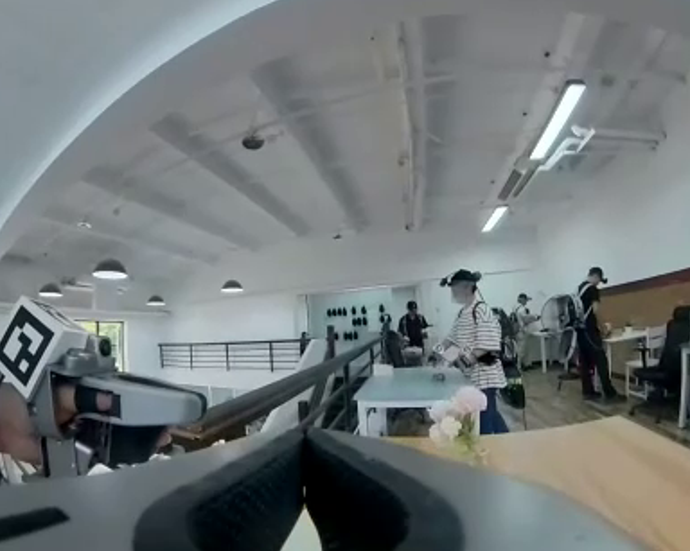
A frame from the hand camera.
(1) Judging by depth only, is the spot at pixel x=383, y=390 nearer to the viewer than the spot at pixel x=128, y=157? Reply YES or NO.
Solution: YES
(2) Judging by depth only, is the spot at pixel x=200, y=169 nearer to the viewer than the spot at pixel x=248, y=180? Reply YES or NO.
Solution: YES
(3) Judging by depth only, is the spot at pixel x=90, y=458 nearer to the viewer than the spot at pixel x=209, y=164? Reply YES or NO.
Solution: YES
(4) How far is the spot at pixel x=205, y=167 away from the spot at pixel x=90, y=458 (m)? Just the number.
Solution: 3.99
(5) how far is the spot at pixel x=383, y=390 from the spot at pixel x=128, y=157 in real life
Measure in m. Just the number.
Solution: 4.09
(6) Quick one: depth of the spot at pixel x=205, y=167 (m)? Just the number.
Solution: 3.34
(7) Could you tell me how far apart the spot at pixel x=209, y=164 and the spot at pixel x=248, y=180 really are (m)? Just the number.
Solution: 0.84
